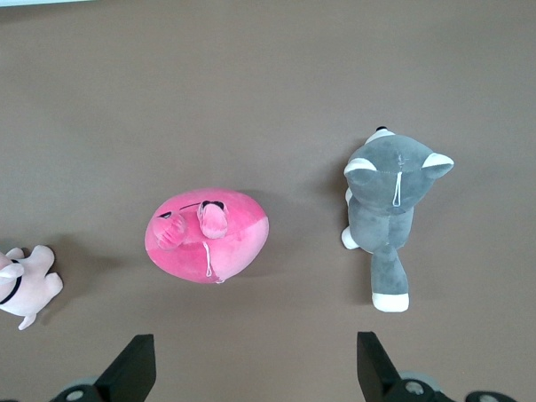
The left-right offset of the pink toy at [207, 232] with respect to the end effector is 0.076 meters to the left.
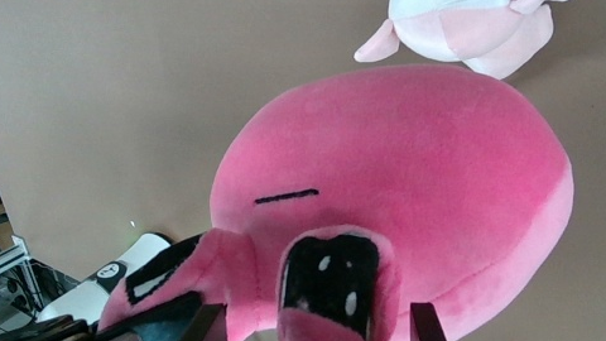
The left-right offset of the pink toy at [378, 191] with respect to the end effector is 0.023 meters to the right.
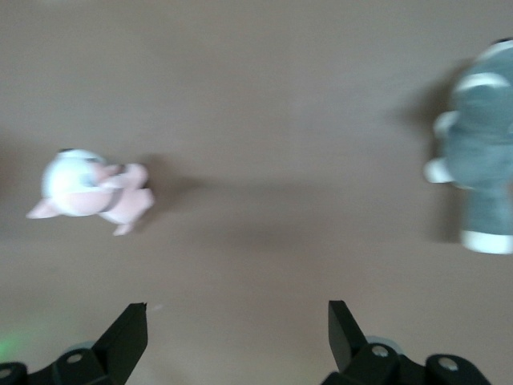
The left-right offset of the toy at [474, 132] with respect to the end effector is 0.287 meters to the right.
